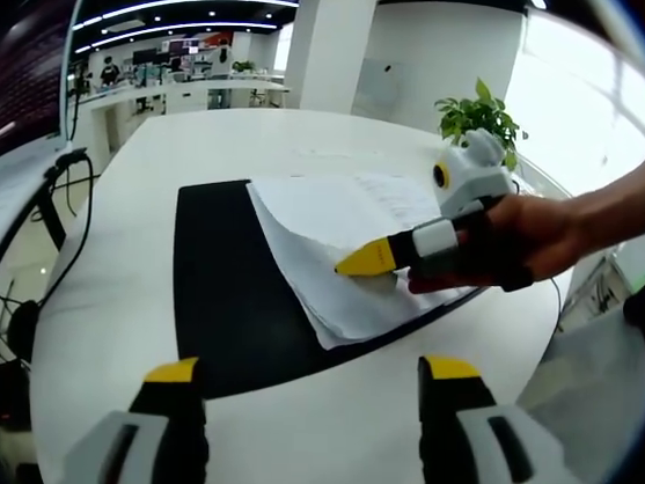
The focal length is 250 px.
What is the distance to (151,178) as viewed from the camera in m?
0.35

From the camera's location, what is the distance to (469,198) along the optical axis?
0.608 feet

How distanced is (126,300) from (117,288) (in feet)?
0.07

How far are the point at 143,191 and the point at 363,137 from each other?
69.5 centimetres

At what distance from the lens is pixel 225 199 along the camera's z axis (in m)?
0.34

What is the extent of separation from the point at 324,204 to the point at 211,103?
4.70 meters

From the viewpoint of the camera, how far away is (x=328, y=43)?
6.936 feet

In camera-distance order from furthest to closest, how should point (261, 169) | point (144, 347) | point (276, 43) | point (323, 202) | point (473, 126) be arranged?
point (276, 43)
point (473, 126)
point (261, 169)
point (323, 202)
point (144, 347)

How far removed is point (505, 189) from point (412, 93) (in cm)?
315.6

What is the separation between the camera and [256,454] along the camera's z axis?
0.379 ft

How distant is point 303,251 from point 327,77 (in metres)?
2.93

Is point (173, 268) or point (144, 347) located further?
point (173, 268)

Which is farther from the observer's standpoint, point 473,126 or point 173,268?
point 473,126

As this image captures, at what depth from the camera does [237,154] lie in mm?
475

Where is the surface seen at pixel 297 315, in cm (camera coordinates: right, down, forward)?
(-2.3, 6.7, 21.5)

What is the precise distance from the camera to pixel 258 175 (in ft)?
1.35

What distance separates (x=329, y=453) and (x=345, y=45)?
3258mm

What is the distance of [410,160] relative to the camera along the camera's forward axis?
688 millimetres

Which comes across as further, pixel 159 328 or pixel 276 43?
pixel 276 43

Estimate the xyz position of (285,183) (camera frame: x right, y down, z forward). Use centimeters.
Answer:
(-6.1, -9.8, 39.7)

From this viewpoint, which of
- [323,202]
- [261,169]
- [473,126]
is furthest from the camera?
[473,126]

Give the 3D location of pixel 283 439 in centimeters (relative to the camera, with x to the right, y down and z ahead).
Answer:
(-2.6, 13.9, 12.9)

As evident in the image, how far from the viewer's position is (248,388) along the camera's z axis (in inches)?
6.08
